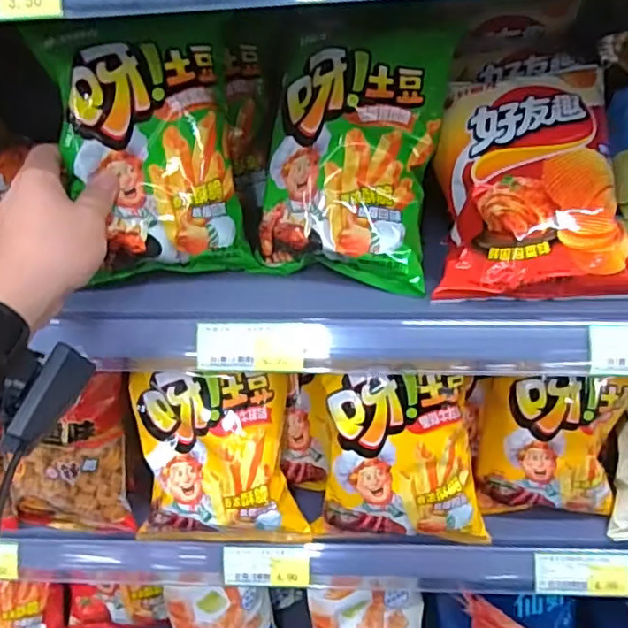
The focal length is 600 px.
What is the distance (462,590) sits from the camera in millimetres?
639

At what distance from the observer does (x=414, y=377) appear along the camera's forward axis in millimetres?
512

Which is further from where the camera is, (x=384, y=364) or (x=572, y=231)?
(x=384, y=364)

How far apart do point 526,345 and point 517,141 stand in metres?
0.160

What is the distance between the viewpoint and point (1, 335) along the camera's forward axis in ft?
1.134

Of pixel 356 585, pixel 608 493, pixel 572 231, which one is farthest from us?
pixel 356 585

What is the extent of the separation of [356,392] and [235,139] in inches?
10.61

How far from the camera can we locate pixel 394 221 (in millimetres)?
477

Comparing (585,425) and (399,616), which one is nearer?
(585,425)

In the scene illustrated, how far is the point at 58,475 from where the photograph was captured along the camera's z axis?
55.7 cm

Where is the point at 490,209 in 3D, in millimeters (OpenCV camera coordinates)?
(134, -80, 465)

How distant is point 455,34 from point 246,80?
0.203 metres

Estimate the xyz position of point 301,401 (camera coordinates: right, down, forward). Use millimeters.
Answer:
(-13, 86, 590)

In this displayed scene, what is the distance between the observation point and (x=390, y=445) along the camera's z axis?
0.526m

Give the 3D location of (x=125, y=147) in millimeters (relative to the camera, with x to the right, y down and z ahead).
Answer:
(-148, -131, 470)

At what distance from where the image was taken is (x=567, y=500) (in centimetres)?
55.7

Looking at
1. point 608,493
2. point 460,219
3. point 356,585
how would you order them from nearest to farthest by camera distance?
point 460,219 < point 608,493 < point 356,585

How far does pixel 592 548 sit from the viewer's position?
56.5cm

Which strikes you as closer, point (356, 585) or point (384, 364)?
point (384, 364)

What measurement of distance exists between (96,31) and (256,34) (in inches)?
6.80

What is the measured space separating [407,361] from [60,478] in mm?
343

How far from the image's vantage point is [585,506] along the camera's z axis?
56.3 cm

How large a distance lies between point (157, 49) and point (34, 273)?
0.666 ft
